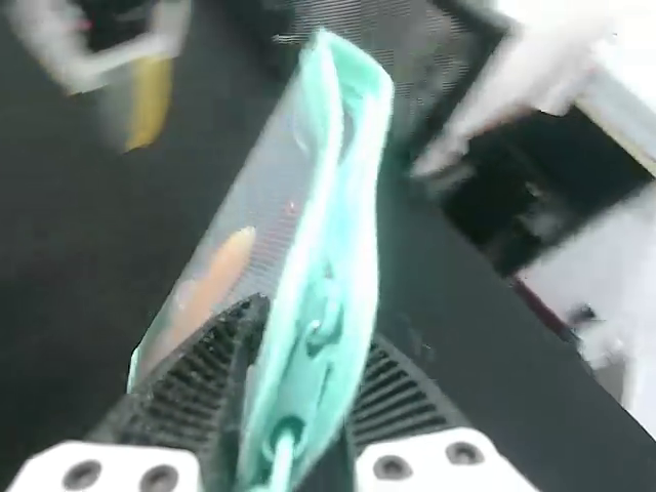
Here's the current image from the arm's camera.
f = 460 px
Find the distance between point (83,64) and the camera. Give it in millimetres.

about 174 millimetres

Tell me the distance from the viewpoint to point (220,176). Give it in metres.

about 0.41 metres

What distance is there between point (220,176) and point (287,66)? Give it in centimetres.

about 24 centimetres

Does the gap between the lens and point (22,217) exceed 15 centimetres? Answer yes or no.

yes

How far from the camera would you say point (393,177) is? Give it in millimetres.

about 537 millimetres

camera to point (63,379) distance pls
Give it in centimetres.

about 25 centimetres

